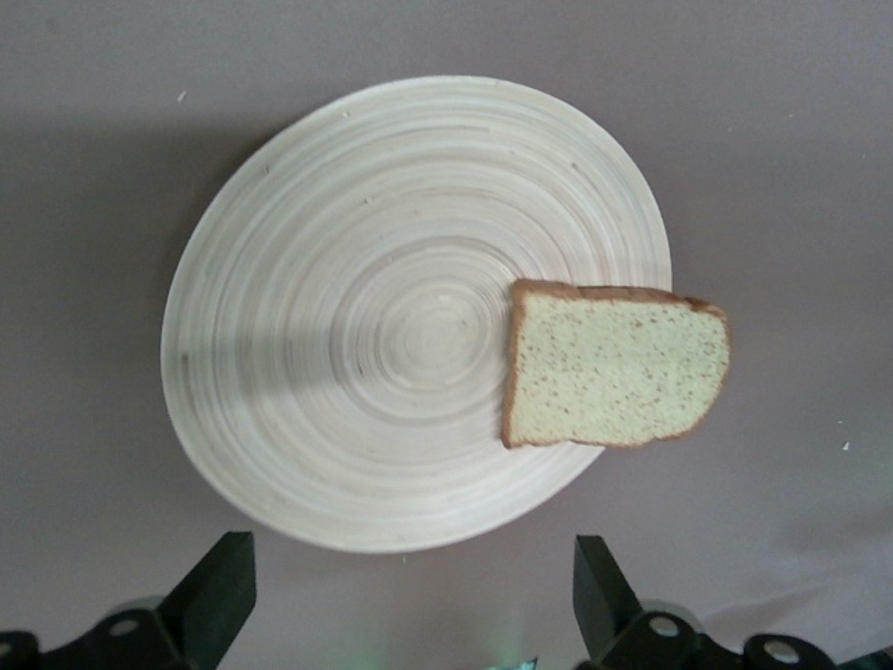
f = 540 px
From the camera's viewpoint, is the bread to the left of the gripper?
a: Yes b: No
b

Which side of the jaws is the plate at [336, 328] on in the picture, left or right?
a: right b: left
b

With this view, which vertical direction should the gripper go to line up with the plate at [336, 328]?
a: down b: up
b

Does a forward move of 10 centimeters take the gripper's fingertips past the plate at [336, 328]?
a: No b: Yes
a

